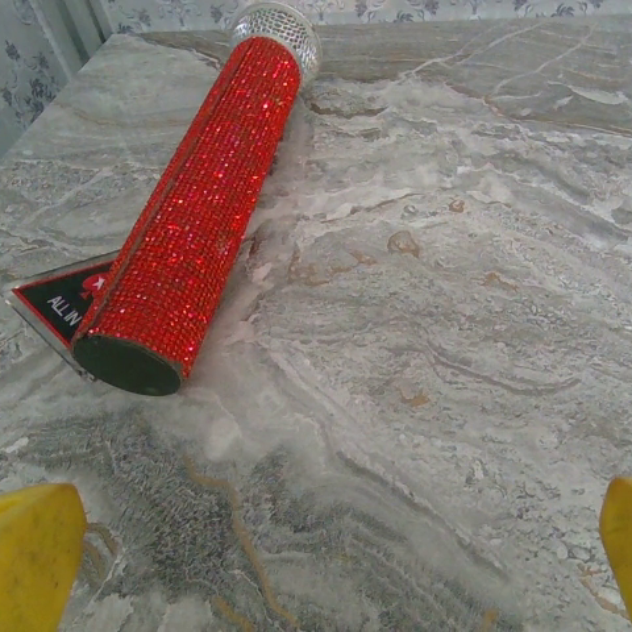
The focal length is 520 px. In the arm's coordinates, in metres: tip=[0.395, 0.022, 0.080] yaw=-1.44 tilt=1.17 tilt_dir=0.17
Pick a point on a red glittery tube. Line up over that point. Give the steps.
Red glittery tube: at (142, 329)
Going straight down, the gripper lands at: (356, 595)
Error right in the picture ≈ -0.064 m
Error up in the picture ≈ 0.067 m
Picture right, in the arm's axes = (cos(yaw), sin(yaw)) = (cos(-1.44), sin(-1.44)) = (0.130, -0.991)
Picture up, in the arm's axes = (-sin(yaw), cos(yaw)) = (0.991, 0.130)
Move = error right × picture right + error up × picture up = -0.064 × (0.130, -0.991) + 0.067 × (0.991, 0.130) = (0.058, 0.072) m
New position = tip + move = (0.395, 0.022) + (0.058, 0.072) = (0.453, 0.094) m
Distance to move = √(0.058² + 0.072²) = 0.092 m
Lined up already (within 0.02 m)? 0.092 ≥ 0.02, so no
